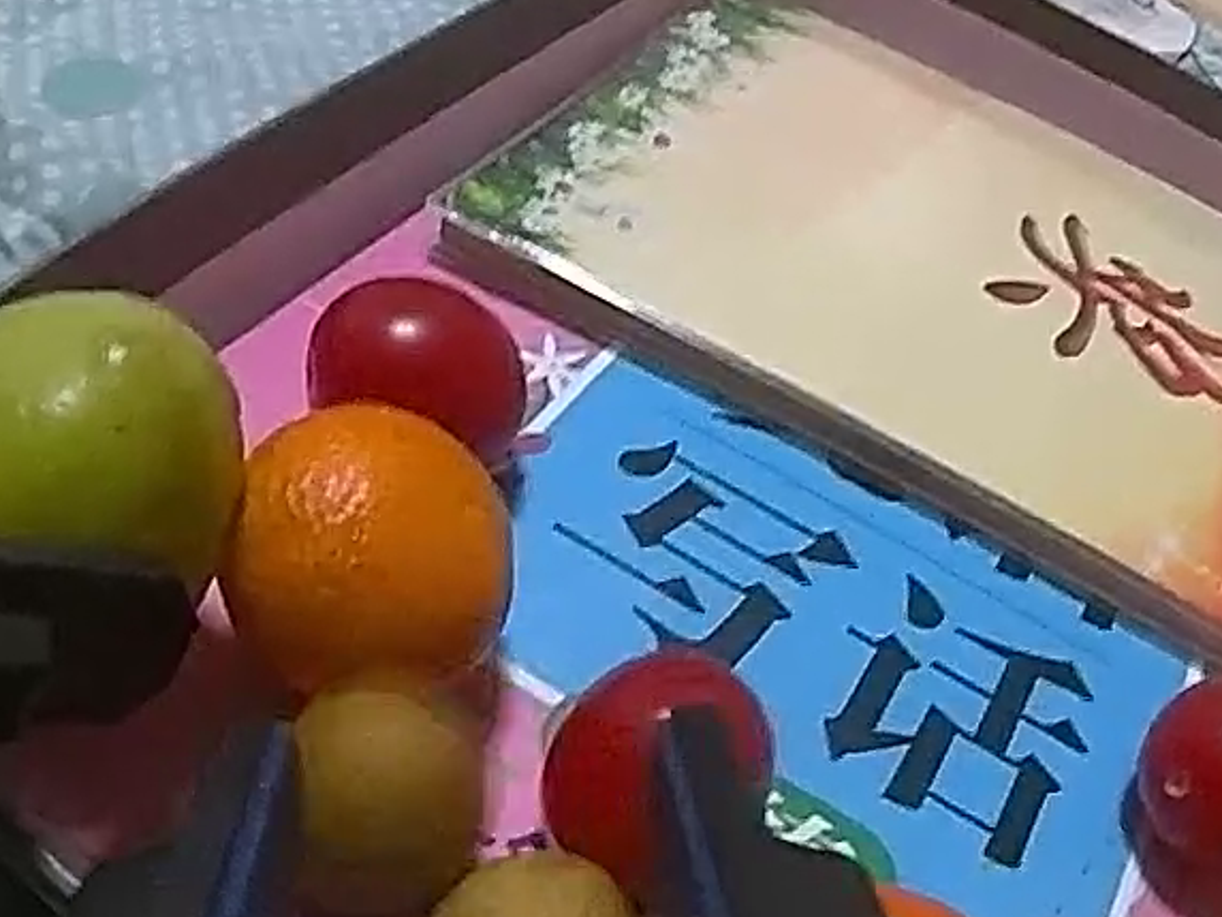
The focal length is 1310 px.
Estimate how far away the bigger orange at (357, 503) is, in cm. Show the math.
Real span ≈ 3.3 cm
Edge pixels: (346, 405), (378, 673)
Apparent span = sqrt((378 - 346)^2 + (673 - 405)^2) = 270 px
Depth = focal length * real span / apparent span = 1310 * 3.3 / 270 = 16.0 cm
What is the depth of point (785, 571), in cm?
19.3
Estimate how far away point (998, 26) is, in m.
0.310
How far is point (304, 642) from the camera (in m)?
0.148
